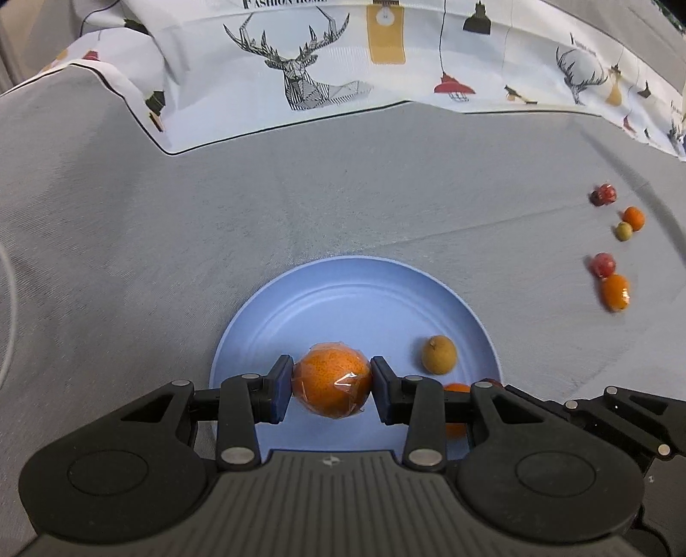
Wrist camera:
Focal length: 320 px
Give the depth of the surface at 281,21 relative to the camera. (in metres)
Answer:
0.339
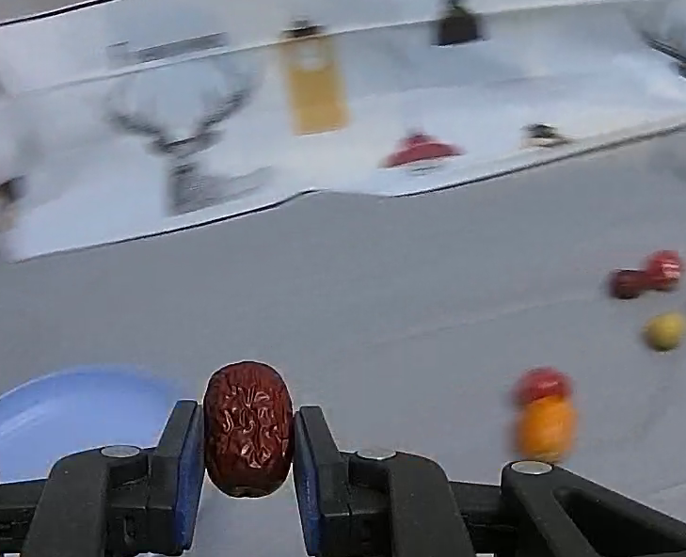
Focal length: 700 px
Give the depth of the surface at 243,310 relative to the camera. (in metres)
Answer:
0.559
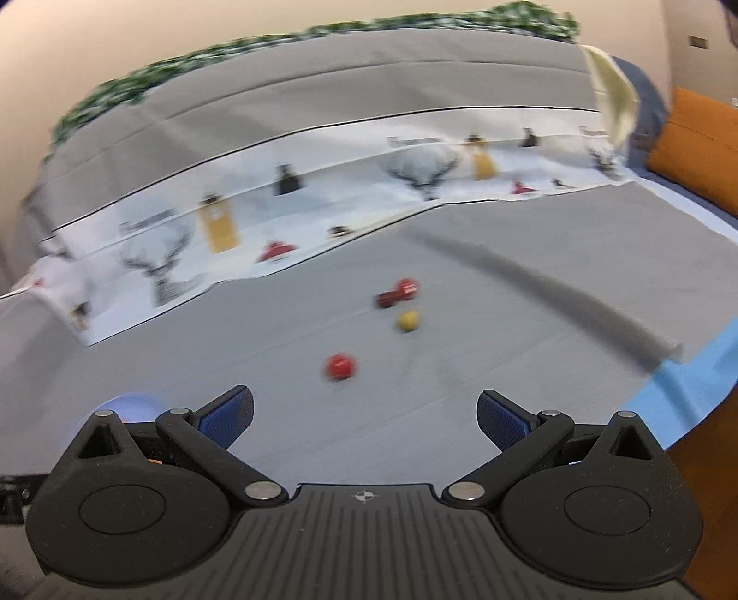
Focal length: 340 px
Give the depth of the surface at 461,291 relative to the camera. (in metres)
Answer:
0.479
